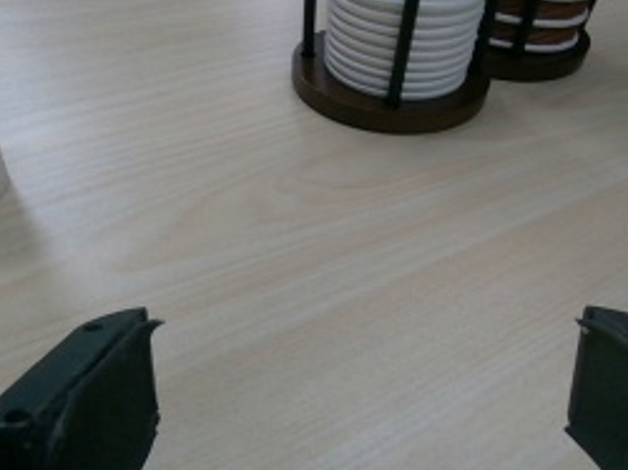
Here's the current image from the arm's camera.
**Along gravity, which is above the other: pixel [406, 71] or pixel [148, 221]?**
pixel [406, 71]

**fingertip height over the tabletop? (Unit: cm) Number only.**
5.5

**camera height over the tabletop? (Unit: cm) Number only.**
14.3

